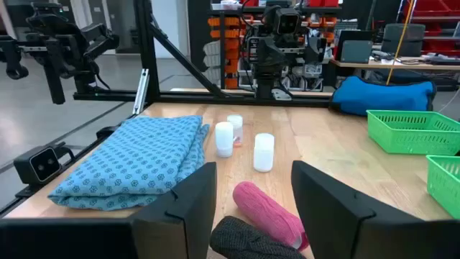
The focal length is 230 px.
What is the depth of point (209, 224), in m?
0.088
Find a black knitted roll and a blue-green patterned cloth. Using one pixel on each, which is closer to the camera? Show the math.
Black knitted roll: pixel (238, 242), depth ~ 23.7 cm
Blue-green patterned cloth: pixel (151, 154), depth ~ 35.4 cm
Compare the depths: 23.7 < 35.4
Closer: black knitted roll
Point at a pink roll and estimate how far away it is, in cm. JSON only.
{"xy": [272, 219], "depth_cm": 25.6}
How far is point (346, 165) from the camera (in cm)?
41.9
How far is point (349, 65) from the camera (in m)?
2.001
